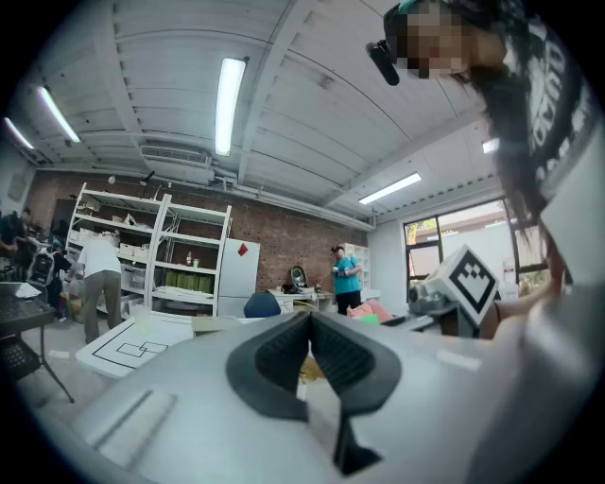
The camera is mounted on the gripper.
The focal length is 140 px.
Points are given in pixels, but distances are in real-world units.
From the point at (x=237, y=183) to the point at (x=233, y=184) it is 10.3 centimeters.
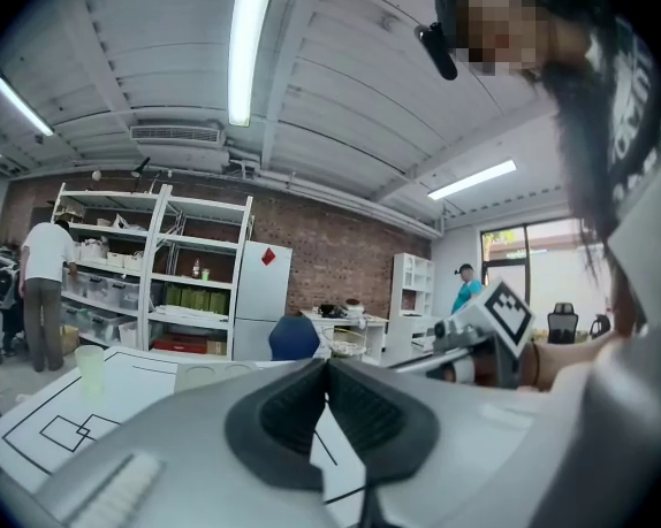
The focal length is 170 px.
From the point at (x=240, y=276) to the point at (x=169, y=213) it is 143.3 centimeters.
